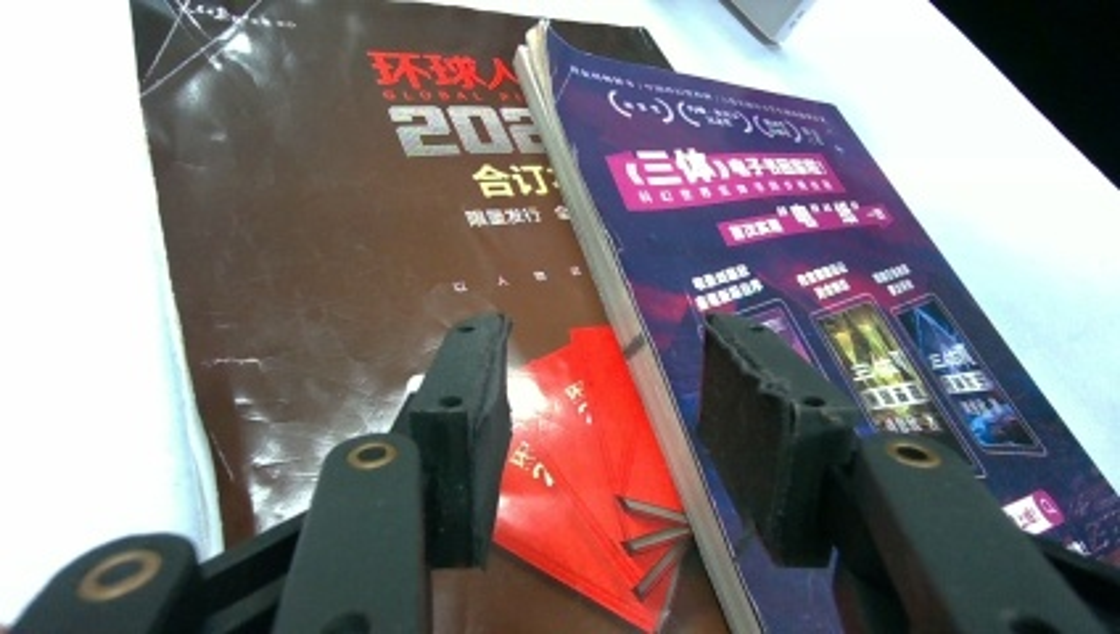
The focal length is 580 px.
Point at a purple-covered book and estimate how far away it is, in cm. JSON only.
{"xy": [740, 212], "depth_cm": 21.3}
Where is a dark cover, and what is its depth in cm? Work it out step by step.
Position in the image: (363, 212)
Edge pixels: (192, 363), (590, 279)
Size in pixels = √((590 − 192)² + (363 − 279)²) = 407 px
Real size ≈ 10.7 cm
Depth = focal length × real size ÷ size in pixels = 580 × 10.7 ÷ 407 = 15.2 cm
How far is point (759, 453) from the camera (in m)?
0.081
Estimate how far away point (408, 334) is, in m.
0.146
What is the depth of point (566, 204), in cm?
19.3
